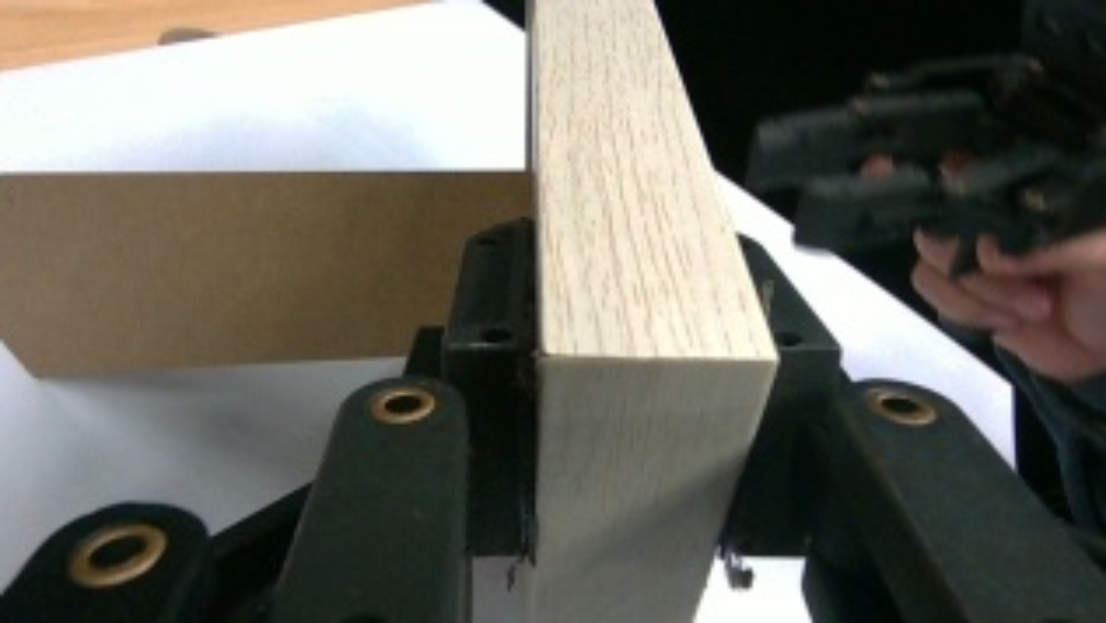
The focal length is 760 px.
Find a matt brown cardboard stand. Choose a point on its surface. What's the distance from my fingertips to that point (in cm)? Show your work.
Where the fingertips would meet: at (600, 313), depth ≈ 11.4 cm
Matt brown cardboard stand: at (250, 271), depth ≈ 24.2 cm
Ahead = object depth - fingertip depth = 24.2 - 11.4 = 12.8 cm
Right of the fingertips ≈ -10.1 cm
Down from the fingertips ≈ -0.5 cm
Straight-line distance = √(ahead² + right² + down²) = √(12.8² + (-10.1)² + (-0.5)²) = 16.3 cm
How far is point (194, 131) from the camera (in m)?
0.343
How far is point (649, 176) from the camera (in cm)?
9.0
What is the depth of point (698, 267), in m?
0.077
